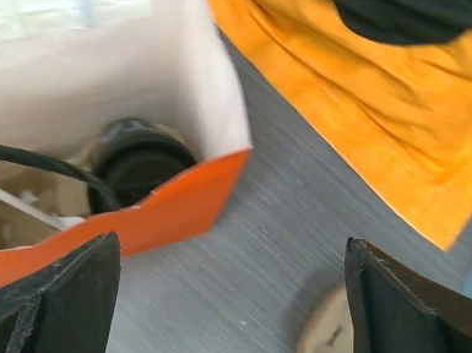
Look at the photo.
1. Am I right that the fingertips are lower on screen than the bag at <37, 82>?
Yes
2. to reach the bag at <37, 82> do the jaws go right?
No
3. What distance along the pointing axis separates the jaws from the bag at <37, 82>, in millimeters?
172
